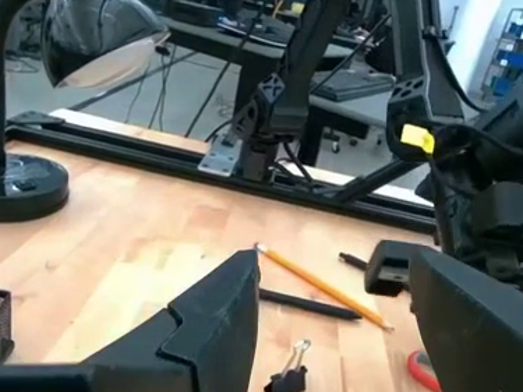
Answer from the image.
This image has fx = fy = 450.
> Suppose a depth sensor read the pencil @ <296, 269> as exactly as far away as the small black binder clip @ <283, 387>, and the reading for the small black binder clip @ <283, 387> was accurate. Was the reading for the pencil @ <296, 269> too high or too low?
too low
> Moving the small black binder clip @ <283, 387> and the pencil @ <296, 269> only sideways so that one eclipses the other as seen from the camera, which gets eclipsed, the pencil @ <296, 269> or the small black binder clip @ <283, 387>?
the pencil
